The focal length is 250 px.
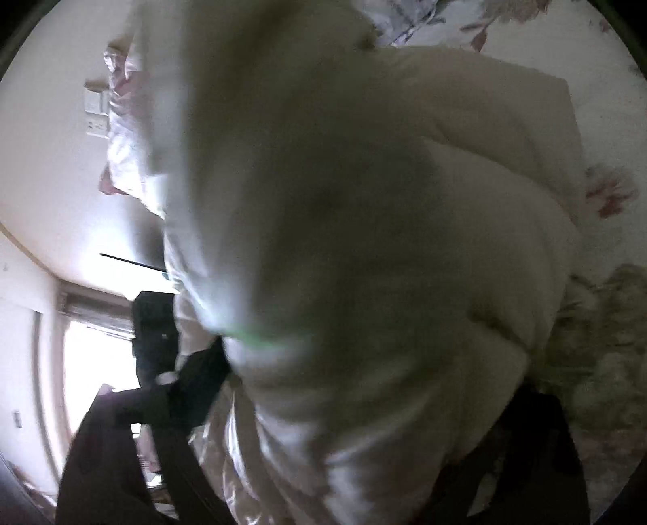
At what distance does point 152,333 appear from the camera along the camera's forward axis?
0.752 feet

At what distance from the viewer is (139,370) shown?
0.639 ft

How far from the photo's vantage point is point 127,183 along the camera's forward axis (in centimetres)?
45.2

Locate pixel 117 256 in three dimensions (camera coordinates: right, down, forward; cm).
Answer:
(-91.4, -3.2, 82.6)

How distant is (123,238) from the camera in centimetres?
78.0

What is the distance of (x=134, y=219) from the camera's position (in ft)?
2.432

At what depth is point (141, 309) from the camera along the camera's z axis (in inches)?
9.29

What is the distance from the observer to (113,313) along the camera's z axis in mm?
2554

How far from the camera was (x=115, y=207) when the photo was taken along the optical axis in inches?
26.26

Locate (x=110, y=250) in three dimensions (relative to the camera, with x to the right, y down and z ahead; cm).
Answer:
(-93.5, -5.6, 79.3)

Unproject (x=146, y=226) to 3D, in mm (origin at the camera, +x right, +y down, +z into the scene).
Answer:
(-694, -145, 786)

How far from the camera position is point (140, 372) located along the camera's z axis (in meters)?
0.194
